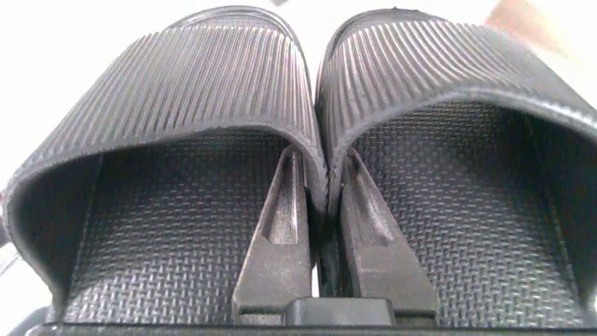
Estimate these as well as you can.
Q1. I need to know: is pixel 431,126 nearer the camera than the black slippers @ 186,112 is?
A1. No.

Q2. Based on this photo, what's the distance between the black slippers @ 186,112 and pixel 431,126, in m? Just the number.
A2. 0.101

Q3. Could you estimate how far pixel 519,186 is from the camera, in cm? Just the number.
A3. 11.9

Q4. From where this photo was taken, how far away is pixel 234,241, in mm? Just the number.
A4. 105

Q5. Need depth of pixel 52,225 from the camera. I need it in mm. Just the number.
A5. 93

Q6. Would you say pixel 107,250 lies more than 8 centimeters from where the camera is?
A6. Yes.

